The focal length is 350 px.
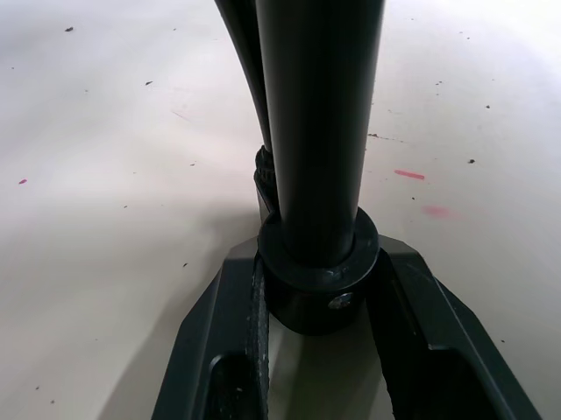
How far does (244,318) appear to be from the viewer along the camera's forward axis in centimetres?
6.1

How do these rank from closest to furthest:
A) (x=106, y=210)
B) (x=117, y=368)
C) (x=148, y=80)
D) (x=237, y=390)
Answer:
(x=237, y=390), (x=117, y=368), (x=106, y=210), (x=148, y=80)

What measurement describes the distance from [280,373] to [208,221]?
0.051 m

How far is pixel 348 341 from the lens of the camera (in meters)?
0.087

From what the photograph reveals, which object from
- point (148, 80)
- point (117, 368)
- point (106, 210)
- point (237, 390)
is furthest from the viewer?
point (148, 80)

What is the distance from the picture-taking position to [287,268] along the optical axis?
0.072 m

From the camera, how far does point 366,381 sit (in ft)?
0.268

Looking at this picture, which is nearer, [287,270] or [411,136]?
[287,270]

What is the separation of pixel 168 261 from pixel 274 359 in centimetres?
4.2

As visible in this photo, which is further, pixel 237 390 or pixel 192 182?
pixel 192 182

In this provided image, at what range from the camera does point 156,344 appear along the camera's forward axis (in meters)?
0.087

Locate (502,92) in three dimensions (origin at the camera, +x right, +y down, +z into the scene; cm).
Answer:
(10.4, -5.6, 16.2)

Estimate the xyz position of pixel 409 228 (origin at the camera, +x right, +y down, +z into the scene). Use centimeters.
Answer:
(4.1, 0.6, 11.3)

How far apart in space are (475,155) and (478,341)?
3.82 inches

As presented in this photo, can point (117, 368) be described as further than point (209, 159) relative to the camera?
No

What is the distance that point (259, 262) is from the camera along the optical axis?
0.074 metres

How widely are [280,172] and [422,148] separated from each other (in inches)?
3.82

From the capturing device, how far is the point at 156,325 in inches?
3.55

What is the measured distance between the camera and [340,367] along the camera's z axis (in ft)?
0.276

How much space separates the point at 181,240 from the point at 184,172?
29 millimetres

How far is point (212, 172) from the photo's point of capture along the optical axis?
12.4cm

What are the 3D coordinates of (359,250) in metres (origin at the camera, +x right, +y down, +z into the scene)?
(0.017, 0.009, 0.074)
